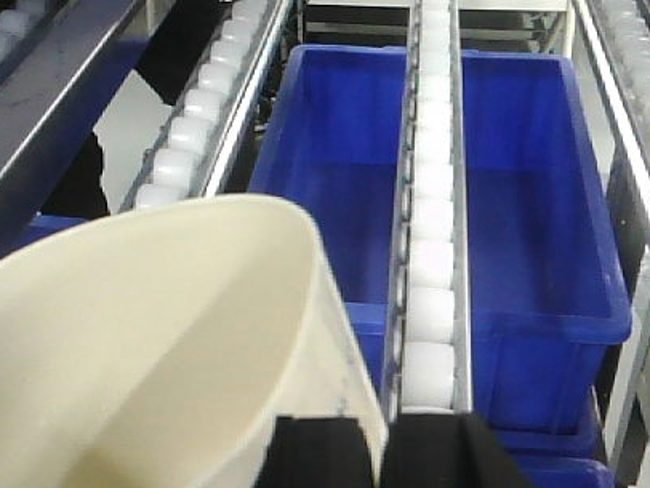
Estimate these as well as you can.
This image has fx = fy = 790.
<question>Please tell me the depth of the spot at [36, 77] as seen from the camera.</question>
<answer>about 48.8 centimeters</answer>
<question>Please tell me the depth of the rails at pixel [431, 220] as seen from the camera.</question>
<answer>about 42.0 centimeters</answer>
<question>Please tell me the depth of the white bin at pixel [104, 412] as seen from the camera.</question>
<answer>about 26.4 centimeters</answer>
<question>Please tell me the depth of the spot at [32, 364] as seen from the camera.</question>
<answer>about 24.4 centimeters</answer>
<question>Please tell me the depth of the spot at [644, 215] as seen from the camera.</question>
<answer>about 46.0 centimeters</answer>
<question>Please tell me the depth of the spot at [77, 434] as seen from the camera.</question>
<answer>about 25.9 centimeters</answer>
